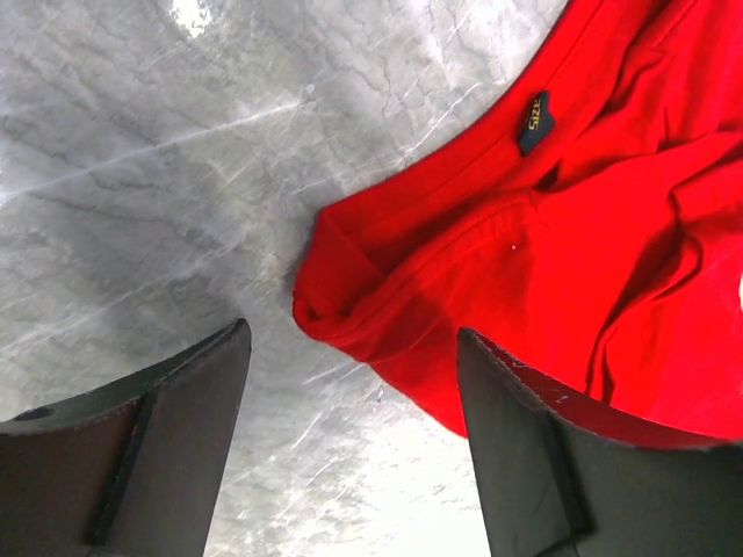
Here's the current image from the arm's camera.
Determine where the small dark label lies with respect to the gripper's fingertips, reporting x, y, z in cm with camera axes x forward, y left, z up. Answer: (0.6, -6.4, 7.2)
